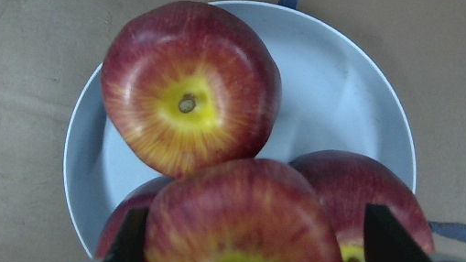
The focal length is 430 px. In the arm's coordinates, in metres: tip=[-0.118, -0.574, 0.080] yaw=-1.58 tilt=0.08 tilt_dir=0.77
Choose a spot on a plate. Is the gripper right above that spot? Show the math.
Plate: at (341, 104)
Where the gripper would land: (255, 223)
Gap right in the picture ≈ 0.048 m
Gap up in the picture ≈ 0.034 m
Picture right, in the arm's axes = (cos(yaw), sin(yaw)) = (cos(-1.58), sin(-1.58)) = (-0.009, -1.000)
Picture up, in the arm's axes = (-sin(yaw), cos(yaw)) = (1.000, -0.009)
Move = gap right × picture right + gap up × picture up = 0.048 × (-0.009, -1.000) + 0.034 × (1.000, -0.009) = (0.034, -0.048) m
Target = tip + move = (-0.118, -0.574) + (0.034, -0.048) = (-0.084, -0.622) m
Distance to move = √(0.034² + (-0.048)²) = 0.059 m
Lined up (within 0.02 m)? 0.059 ≥ 0.02, so no
